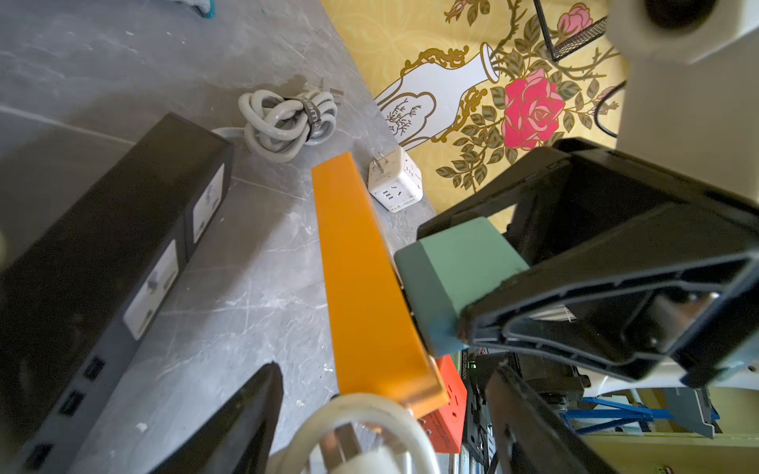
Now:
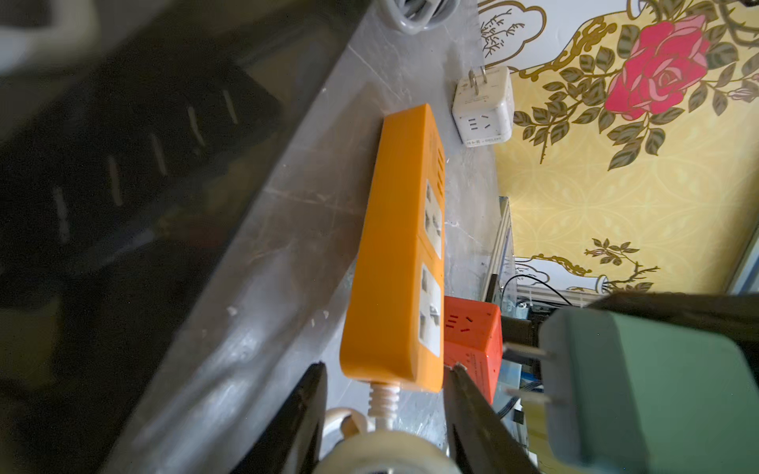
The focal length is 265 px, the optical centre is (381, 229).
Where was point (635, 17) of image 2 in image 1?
[496, 81]
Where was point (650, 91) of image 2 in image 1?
[532, 126]
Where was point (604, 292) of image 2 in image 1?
hidden
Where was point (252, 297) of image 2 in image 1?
[162, 409]
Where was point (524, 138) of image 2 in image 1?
[455, 186]
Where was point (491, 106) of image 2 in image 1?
[394, 178]
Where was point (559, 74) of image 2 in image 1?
[461, 132]
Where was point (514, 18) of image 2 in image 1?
[411, 103]
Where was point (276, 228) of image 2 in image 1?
[184, 341]
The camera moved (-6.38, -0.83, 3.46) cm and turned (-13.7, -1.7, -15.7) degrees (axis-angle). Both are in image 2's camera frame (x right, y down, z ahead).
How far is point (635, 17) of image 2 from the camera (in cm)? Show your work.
In image 1: (496, 81)
Lens distortion: small, but non-square pixels can throw off triangulation
Estimated depth ≈ 38.0 cm
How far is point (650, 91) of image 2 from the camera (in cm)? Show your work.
In image 1: (532, 126)
Lens distortion: small, but non-square pixels can throw off triangulation
Estimated depth ≈ 41.7 cm
